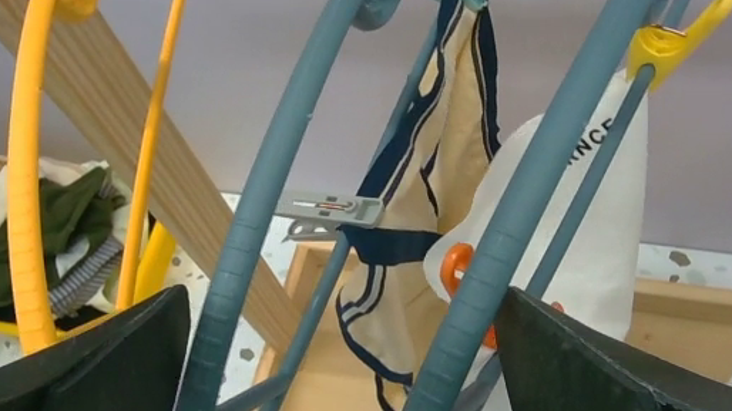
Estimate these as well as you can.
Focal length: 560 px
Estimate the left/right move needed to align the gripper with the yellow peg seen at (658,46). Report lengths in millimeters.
133 right

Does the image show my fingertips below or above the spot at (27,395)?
above

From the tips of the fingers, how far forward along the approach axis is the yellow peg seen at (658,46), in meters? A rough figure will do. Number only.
0.13

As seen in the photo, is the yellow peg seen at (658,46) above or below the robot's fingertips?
above

